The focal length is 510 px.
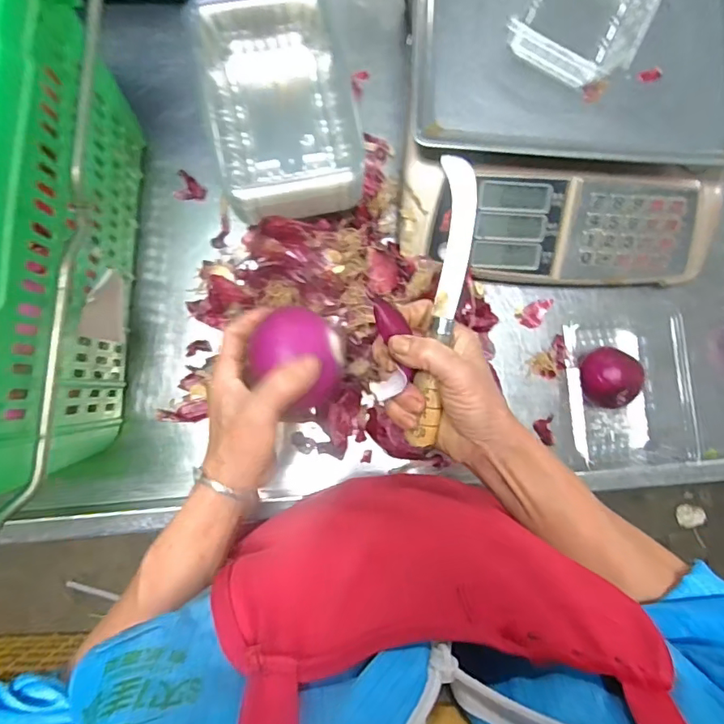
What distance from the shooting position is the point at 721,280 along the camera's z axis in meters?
0.584

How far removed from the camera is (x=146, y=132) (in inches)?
22.15

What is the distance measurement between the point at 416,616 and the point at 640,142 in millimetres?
463

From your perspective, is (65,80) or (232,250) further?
(232,250)

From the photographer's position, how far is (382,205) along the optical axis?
0.537m

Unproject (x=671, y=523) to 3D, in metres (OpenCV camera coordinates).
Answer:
(0.836, 0.431, 1.336)

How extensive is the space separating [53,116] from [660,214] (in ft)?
1.752

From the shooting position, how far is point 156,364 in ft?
1.785

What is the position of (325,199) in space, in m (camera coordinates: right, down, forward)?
(-0.032, -0.153, 0.473)

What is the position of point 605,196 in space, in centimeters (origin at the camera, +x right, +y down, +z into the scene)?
(24.5, -16.8, 49.0)

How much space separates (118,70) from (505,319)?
0.500 m

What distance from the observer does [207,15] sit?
43.4cm

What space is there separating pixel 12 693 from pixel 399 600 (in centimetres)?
23.7

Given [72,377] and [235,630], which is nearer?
[235,630]

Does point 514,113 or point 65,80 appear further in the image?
point 514,113

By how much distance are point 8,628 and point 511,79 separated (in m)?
1.512

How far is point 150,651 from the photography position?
0.760 ft

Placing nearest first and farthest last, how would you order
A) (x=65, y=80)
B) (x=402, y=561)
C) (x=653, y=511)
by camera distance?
(x=402, y=561) → (x=65, y=80) → (x=653, y=511)

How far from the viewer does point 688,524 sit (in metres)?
1.327

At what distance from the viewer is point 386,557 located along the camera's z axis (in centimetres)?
26.9

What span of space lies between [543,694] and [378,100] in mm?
565

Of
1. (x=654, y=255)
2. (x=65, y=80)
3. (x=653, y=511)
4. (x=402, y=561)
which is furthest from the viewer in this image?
(x=653, y=511)

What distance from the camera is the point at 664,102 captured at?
0.458 m
